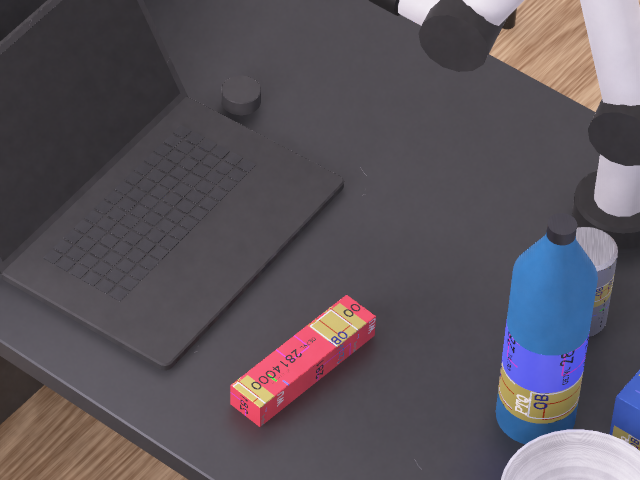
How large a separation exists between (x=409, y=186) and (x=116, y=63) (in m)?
0.375

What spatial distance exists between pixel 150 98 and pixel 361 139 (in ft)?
0.845

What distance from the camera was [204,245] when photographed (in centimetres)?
303.7

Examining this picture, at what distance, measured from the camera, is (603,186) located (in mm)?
3033

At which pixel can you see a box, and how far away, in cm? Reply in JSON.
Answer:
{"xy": [302, 360], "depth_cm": 289.7}

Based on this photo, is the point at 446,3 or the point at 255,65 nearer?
the point at 446,3

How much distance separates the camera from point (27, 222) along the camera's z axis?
3023mm

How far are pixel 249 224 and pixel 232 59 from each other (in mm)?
287

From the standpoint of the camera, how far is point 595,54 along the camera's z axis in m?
2.895

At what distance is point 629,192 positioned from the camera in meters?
3.023

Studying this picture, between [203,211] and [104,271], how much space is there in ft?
0.477

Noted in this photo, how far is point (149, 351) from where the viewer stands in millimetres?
2930

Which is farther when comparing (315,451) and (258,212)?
(258,212)

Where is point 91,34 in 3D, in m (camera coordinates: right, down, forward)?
(-0.266, -0.239, 3.074)

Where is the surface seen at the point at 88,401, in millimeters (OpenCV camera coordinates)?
(-254, 177, 2902)

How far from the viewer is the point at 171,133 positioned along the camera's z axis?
3.155 metres

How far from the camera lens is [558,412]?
111.50 inches
